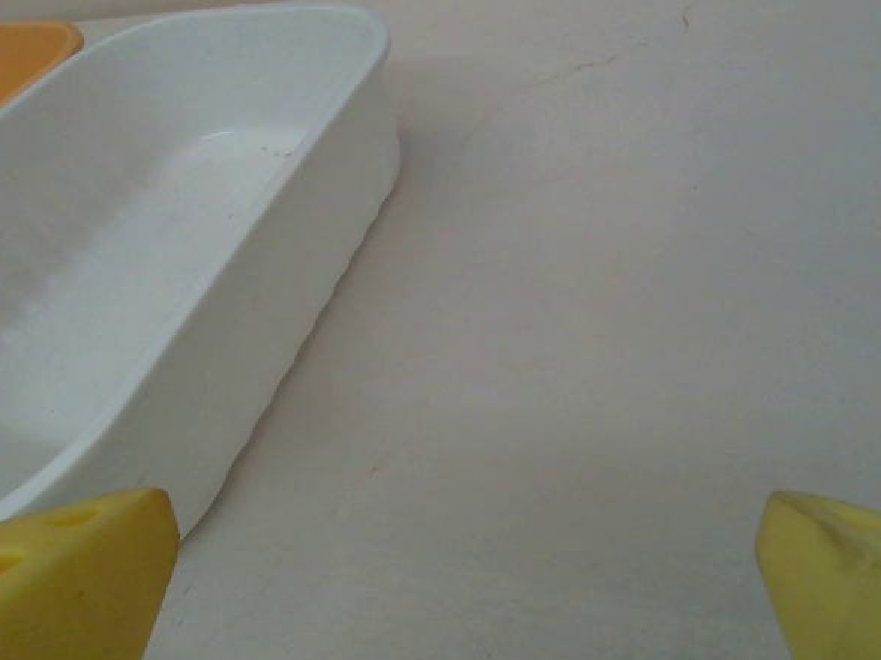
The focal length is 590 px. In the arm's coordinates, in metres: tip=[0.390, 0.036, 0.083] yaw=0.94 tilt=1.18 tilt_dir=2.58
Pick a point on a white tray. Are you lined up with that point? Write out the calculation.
White tray: at (186, 184)
Where the gripper would land if lowered vertically: (513, 626)
Gap right in the image ≈ -0.155 m
Gap up in the image ≈ 0.207 m
Image right, in the arm's axes = (cos(yaw), sin(yaw)) = (cos(0.94), sin(0.94)) = (0.590, 0.808)
Image up, in the arm's axes = (-sin(yaw), cos(yaw)) = (-0.808, 0.590)
Move = gap right * image right + gap up * image up = -0.155 * (0.590, 0.808) + 0.207 * (-0.808, 0.590) = (-0.259, -0.003) m
New position = tip + move = (0.390, 0.036) + (-0.259, -0.003) = (0.131, 0.033) m
Distance to move = sqrt((-0.259)^2 + (-0.003)^2) = 0.259 m
Lined up (within 0.02 m)? 0.259 >= 0.02, so no
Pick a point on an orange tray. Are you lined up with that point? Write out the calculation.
Orange tray: at (20, 50)
Where the gripper would land if lowered vertically: (513, 626)
Gap right in the image ≈ -0.252 m
Gap up in the image ≈ 0.283 m
Image right, in the arm's axes = (cos(yaw), sin(yaw)) = (cos(0.94), sin(0.94)) = (0.590, 0.808)
Image up, in the arm's axes = (-sin(yaw), cos(yaw)) = (-0.808, 0.590)
Move = gap right * image right + gap up * image up = -0.252 * (0.590, 0.808) + 0.283 * (-0.808, 0.590) = (-0.377, -0.037) m
New position = tip + move = (0.390, 0.036) + (-0.377, -0.037) = (0.013, -0.001) m
Distance to move = sqrt((-0.377)^2 + (-0.037)^2) = 0.379 m
Lined up (within 0.02 m)? 0.379 >= 0.02, so no
